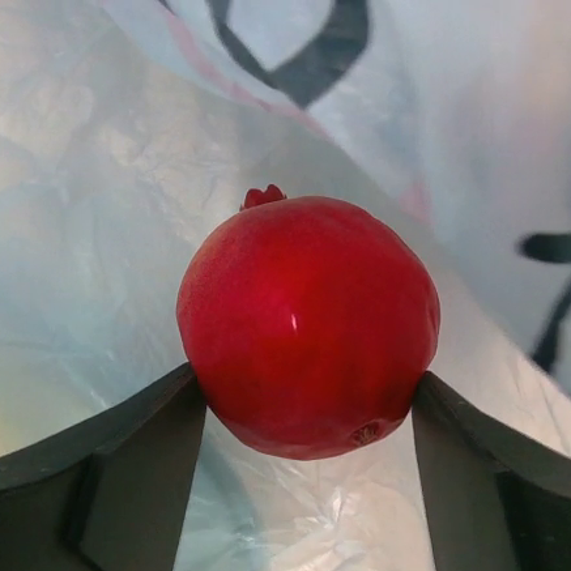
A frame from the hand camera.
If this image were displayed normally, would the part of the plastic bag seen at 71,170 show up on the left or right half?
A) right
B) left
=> B
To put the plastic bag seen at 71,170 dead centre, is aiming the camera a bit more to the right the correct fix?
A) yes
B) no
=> B
